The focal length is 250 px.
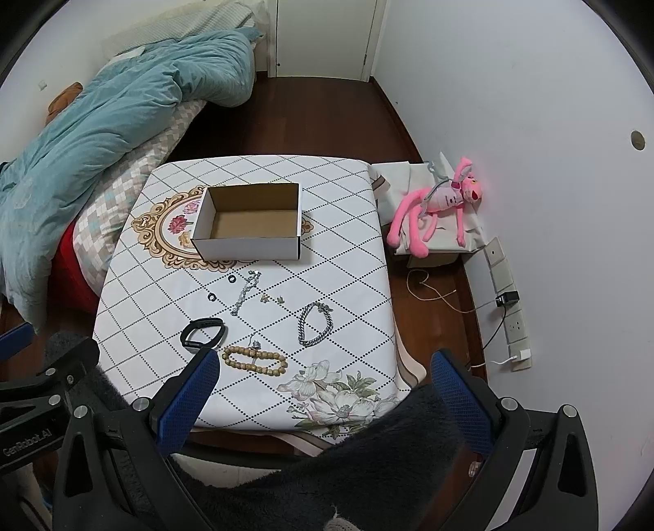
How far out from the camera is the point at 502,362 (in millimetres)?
658

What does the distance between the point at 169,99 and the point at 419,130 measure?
1253 mm

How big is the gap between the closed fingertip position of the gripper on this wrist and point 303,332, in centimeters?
26.8

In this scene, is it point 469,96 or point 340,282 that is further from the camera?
point 469,96

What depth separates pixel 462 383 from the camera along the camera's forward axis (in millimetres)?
81

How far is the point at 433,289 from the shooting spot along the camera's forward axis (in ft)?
3.121

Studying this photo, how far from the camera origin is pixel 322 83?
5.763 ft

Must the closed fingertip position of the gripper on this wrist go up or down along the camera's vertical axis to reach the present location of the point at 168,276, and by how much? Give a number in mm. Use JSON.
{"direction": "up", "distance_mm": 38}

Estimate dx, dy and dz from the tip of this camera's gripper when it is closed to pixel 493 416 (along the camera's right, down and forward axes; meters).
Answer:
(0.054, 0.009, -0.070)

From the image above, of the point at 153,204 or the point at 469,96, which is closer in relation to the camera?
the point at 153,204

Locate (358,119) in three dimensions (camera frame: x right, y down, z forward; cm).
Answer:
(23.2, -109.3, 148.9)

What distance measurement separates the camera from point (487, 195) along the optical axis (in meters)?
0.729

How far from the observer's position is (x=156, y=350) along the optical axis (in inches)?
13.67

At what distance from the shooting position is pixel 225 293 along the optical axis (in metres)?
0.406

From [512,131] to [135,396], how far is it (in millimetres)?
1159

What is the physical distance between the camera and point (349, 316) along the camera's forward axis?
411 millimetres

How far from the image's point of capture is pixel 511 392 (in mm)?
595

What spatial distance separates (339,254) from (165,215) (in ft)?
1.282

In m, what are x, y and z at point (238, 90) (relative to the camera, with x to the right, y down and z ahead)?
(-0.445, -0.968, 0.978)

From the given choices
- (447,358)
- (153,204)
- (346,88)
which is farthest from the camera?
(346,88)

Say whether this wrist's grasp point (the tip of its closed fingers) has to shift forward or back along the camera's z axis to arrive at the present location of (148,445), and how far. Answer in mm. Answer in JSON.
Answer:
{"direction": "back", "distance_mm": 84}

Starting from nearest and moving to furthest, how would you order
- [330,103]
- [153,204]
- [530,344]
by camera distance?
[153,204] < [530,344] < [330,103]

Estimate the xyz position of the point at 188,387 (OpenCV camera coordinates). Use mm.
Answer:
(-52, 42, 78)

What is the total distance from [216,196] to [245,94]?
122.4cm

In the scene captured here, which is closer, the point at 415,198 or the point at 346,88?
the point at 415,198

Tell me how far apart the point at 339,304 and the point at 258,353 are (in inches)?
6.09

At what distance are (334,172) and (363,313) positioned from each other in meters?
0.340
